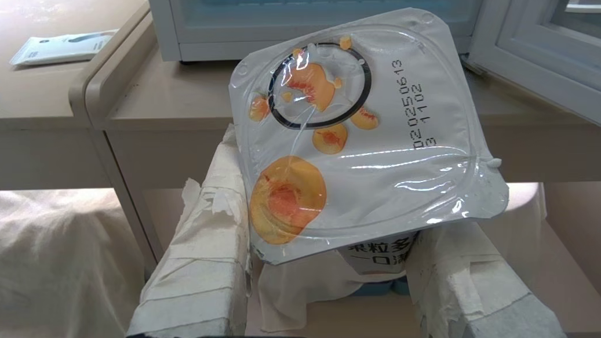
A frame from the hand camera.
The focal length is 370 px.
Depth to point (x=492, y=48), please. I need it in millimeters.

about 382 mm

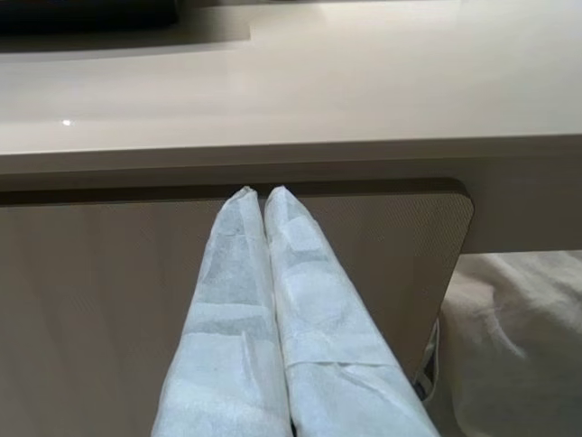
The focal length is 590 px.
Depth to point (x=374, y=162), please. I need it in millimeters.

about 360 mm

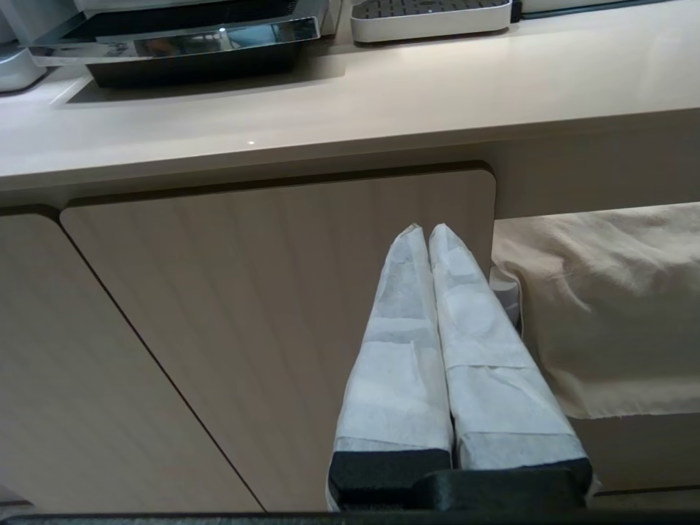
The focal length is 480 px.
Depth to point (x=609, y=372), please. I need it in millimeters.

about 713 mm

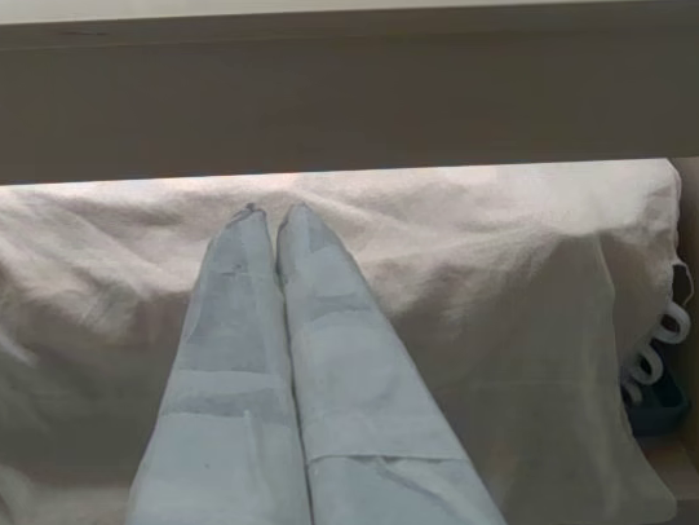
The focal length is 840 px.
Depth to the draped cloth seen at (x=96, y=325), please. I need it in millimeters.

about 714 mm

